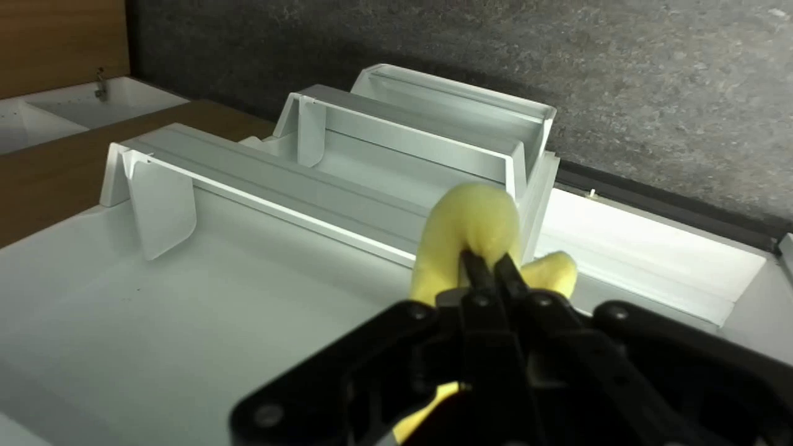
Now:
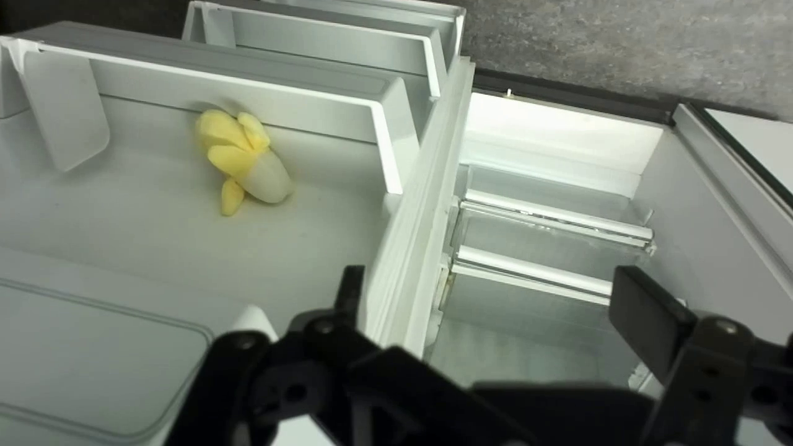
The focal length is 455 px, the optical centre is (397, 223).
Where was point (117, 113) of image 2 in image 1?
[205, 204]
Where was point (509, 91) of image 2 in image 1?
[593, 192]
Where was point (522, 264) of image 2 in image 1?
hidden
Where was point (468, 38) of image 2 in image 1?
[555, 130]
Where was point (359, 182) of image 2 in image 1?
hidden
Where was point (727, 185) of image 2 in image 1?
out of view
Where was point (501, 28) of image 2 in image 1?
[592, 126]
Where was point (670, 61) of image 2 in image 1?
[781, 182]
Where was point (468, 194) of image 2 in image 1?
hidden
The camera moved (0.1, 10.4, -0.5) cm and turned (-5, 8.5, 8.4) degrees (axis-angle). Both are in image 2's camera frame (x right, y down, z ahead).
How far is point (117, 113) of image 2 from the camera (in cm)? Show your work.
Match in image 1: (205, 204)
Lens distortion: small
Corrected for the turn = (205, 204) rotated by (5, -8.5, -8.4) degrees = (115, 197)
Disparity in y = 197 - 113 = 84 px
Pixels from centre = 197 - 223 = -26 px
Depth = (focal length * move down - pixels from centre * move ahead) / disparity = (455 * 10.4 - (-26) * (-0.5)) / 84 = (4732 - 13) / 84 = 4719 / 84 = 56.2 cm
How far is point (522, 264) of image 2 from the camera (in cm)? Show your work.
Match in image 1: hidden, so can't triangulate
Estimated depth ~ 87.1 cm
